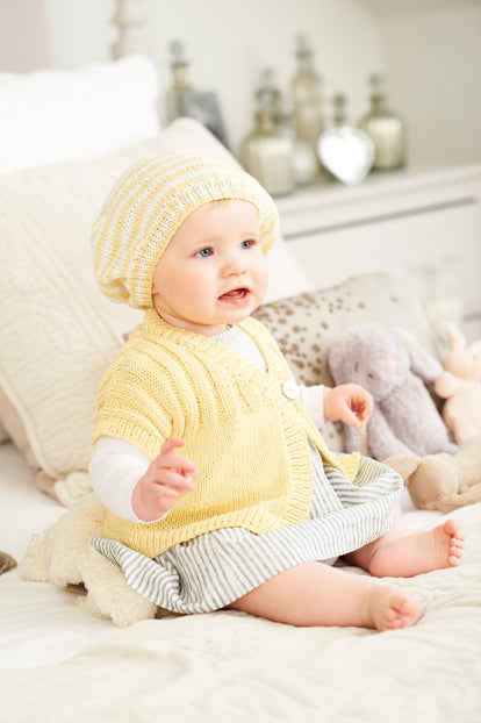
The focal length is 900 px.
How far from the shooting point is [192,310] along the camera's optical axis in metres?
1.00

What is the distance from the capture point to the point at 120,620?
0.92 m

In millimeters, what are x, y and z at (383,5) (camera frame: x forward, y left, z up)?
(2790, -445, 1104)

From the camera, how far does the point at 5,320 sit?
4.41 ft

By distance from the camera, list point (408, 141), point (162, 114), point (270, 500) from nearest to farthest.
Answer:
point (270, 500)
point (162, 114)
point (408, 141)

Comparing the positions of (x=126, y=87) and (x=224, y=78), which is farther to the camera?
(x=224, y=78)

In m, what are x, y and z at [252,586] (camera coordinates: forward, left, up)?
(0.90, -0.01, -0.22)

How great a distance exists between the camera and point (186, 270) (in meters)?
0.99

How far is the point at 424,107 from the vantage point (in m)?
2.88

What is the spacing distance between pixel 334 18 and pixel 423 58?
309 mm

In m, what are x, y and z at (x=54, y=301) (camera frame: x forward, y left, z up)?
(1.35, 0.28, 0.09)

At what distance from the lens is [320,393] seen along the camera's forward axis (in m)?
1.16

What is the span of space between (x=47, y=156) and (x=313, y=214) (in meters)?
0.84

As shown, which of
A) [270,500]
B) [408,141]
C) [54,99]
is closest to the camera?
[270,500]

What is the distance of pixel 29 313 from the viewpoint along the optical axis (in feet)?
4.40

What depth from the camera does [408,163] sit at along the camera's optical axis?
9.56 ft

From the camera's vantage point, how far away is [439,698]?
66cm

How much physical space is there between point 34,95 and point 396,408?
87 centimetres

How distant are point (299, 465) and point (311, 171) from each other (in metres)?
1.64

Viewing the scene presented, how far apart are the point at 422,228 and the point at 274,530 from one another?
1.63 meters

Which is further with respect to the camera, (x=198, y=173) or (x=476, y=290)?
(x=476, y=290)

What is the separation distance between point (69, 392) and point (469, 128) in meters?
1.93

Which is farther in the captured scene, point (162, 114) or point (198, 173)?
point (162, 114)
